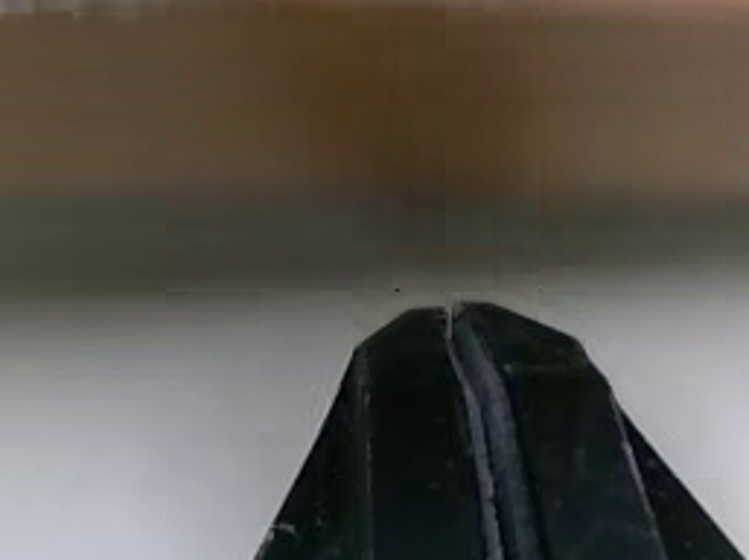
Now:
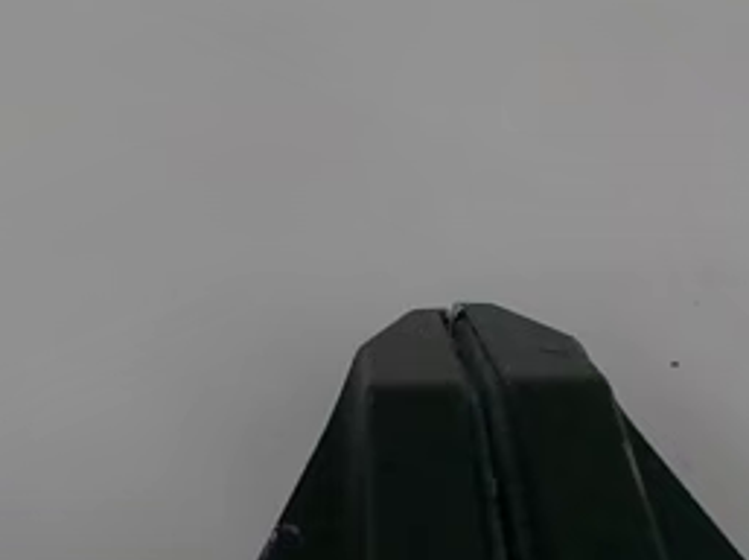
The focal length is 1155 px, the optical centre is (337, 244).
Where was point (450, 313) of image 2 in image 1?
on the gripper
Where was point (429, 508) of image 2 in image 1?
on the gripper
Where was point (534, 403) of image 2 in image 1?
on the gripper
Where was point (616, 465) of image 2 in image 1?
on the gripper
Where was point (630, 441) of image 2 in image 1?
on the gripper
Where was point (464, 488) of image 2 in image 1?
on the gripper
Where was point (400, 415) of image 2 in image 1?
on the gripper
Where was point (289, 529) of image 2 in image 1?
on the gripper
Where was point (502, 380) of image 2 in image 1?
on the gripper
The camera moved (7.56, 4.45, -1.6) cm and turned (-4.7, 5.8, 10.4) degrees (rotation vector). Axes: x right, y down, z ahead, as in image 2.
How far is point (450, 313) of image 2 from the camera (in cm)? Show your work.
Match in image 1: it moves with the camera, so can't triangulate
Estimated depth ≈ 9.4 cm
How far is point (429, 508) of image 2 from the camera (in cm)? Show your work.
Match in image 1: it moves with the camera, so can't triangulate
Estimated depth ≈ 6.6 cm
